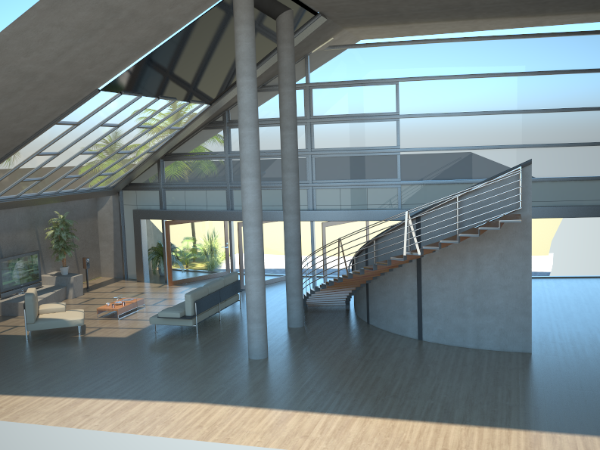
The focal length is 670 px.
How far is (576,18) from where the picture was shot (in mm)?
17250

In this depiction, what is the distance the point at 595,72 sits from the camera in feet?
55.4

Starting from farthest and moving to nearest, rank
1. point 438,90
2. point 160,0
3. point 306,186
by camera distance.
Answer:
point 306,186, point 438,90, point 160,0

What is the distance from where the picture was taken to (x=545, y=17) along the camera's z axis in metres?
17.0

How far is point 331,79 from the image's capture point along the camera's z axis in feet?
59.7

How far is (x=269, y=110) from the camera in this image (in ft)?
61.8

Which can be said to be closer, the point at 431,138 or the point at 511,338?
the point at 511,338

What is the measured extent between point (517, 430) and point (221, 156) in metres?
12.6

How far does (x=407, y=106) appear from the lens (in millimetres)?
17762

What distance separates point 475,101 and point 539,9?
8.89 feet

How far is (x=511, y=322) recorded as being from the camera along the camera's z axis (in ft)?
41.3

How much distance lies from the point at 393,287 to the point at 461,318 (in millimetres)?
1701

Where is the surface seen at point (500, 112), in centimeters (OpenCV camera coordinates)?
(522, -293, 1732)

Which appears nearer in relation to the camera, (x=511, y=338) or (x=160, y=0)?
(x=160, y=0)

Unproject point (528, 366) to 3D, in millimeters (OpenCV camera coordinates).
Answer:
(4041, 2502, 11798)

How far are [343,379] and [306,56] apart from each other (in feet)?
32.5

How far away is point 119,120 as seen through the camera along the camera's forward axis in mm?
15424

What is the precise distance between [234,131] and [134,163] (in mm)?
3082

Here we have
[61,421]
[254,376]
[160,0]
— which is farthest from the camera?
[254,376]

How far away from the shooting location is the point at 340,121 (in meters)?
18.2

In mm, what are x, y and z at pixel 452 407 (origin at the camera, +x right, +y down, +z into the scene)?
(2296, 2752, 10102)

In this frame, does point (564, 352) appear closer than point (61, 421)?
No

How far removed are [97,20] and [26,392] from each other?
20.6 feet
